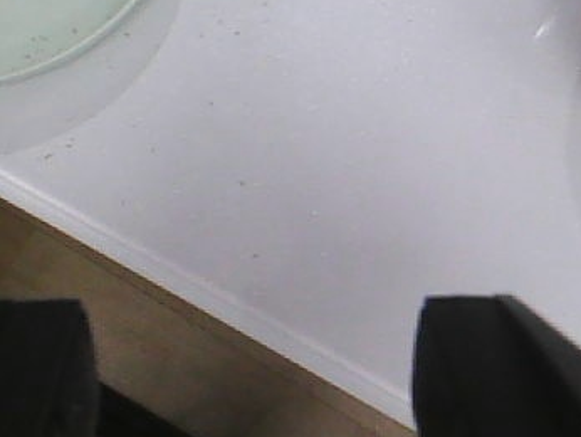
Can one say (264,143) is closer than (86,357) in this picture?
No

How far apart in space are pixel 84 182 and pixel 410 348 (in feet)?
0.468

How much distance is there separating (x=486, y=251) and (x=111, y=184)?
0.149m

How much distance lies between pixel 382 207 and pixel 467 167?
3.8 centimetres

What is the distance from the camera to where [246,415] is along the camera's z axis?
108.0 cm

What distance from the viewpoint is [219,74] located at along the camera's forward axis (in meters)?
0.341

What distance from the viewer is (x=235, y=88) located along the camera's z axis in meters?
0.340

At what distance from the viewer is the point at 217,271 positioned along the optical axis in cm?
32.5

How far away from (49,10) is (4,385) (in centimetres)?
27.5

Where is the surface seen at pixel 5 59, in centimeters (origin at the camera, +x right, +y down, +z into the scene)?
(-12.0, -6.6, 33.8)

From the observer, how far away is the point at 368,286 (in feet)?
1.061

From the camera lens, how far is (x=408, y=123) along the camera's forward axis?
0.338 m

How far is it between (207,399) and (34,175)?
31.18 inches

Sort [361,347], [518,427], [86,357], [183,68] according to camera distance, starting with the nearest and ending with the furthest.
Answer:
1. [518,427]
2. [86,357]
3. [361,347]
4. [183,68]

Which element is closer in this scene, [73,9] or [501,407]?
[501,407]

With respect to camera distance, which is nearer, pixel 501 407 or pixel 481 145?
pixel 501 407

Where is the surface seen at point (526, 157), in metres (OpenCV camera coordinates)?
(0.093, -0.025, 0.335)

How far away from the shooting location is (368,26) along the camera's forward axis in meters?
0.346

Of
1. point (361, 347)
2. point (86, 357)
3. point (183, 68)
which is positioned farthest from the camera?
point (183, 68)

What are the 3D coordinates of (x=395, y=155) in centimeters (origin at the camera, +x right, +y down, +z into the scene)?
(4.2, -2.5, 33.5)

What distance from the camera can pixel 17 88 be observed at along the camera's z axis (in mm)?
339

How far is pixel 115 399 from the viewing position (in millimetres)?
1057

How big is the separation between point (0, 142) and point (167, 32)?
8.3 cm
